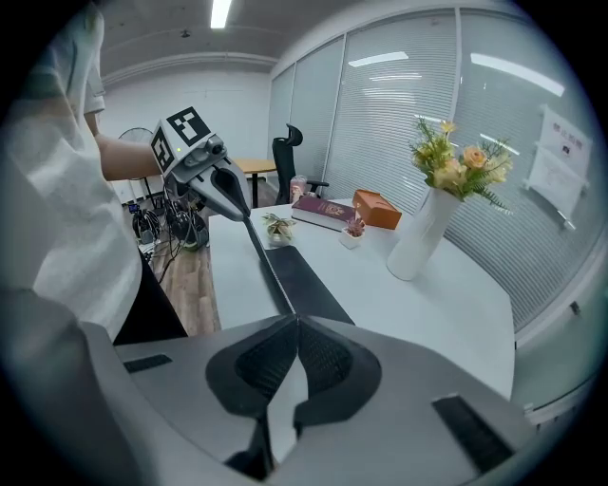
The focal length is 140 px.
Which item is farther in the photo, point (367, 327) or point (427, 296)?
point (427, 296)

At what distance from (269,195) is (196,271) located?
6.644 ft

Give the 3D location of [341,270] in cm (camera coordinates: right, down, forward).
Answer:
(9.8, 6.2, 34.3)

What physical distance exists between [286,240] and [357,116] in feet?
4.67

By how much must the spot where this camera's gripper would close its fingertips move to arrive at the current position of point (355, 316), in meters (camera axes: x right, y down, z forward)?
(0.110, 0.084, 0.141)

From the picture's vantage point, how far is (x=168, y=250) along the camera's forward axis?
125.8 cm

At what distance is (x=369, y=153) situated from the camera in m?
1.05

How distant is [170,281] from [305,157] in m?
2.15

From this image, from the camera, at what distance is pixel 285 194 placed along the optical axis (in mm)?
1203

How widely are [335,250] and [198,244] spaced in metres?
1.48

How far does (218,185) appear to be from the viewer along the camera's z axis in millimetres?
225

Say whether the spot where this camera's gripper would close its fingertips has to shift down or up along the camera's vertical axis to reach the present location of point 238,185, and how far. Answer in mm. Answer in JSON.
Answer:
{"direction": "up", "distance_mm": 155}

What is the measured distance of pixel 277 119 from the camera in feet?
7.08

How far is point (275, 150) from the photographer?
940 millimetres

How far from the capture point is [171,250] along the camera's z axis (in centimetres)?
125.7

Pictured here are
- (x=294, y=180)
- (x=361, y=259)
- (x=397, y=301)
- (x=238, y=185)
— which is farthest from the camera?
(x=294, y=180)

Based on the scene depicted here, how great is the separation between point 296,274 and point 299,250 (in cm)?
8.9

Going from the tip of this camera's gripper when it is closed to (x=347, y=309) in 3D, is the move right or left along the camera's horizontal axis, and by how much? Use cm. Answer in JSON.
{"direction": "right", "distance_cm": 9.6}

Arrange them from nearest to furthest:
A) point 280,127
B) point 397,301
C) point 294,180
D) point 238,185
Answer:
point 238,185 → point 397,301 → point 294,180 → point 280,127

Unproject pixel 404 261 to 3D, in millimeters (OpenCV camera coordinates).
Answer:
(259, 42, 316)

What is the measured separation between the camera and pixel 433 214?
23.6cm

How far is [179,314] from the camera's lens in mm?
808

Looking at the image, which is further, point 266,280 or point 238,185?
point 266,280

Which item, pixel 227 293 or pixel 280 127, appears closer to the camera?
pixel 227 293

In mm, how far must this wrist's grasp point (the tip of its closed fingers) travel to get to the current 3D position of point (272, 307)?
157

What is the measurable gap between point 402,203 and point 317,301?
3.566ft

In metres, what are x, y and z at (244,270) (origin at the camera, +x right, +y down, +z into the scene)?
(-0.126, 0.056, 0.303)
